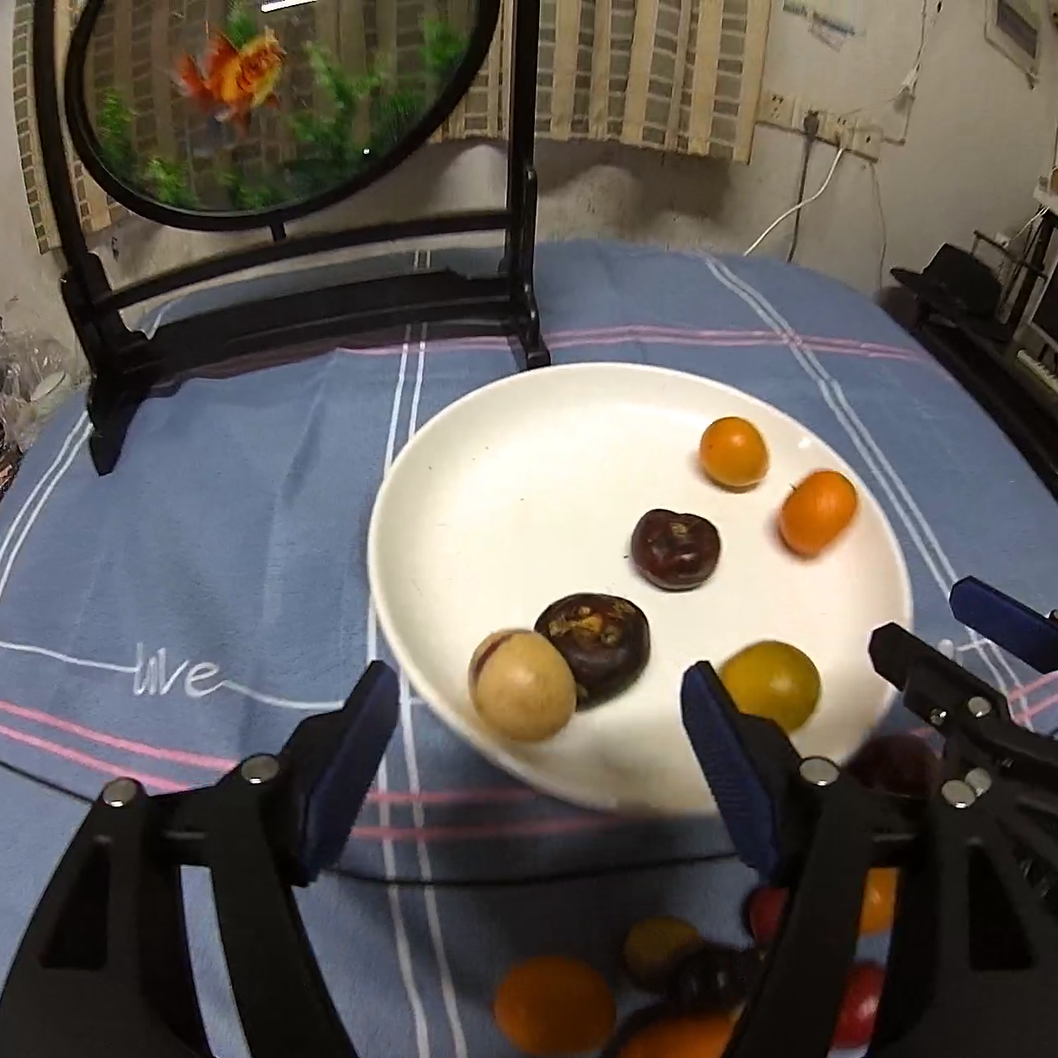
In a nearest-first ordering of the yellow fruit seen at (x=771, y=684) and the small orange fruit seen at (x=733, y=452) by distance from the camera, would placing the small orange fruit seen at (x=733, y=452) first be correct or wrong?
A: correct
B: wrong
B
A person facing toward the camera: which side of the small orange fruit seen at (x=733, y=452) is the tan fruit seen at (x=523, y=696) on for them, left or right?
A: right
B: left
A
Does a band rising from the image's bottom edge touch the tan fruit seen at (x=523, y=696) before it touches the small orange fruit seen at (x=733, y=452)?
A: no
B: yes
B
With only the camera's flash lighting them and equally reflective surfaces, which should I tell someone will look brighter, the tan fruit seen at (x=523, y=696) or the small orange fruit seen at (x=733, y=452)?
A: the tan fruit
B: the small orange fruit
A
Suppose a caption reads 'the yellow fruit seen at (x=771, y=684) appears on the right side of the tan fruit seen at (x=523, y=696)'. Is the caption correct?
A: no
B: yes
B
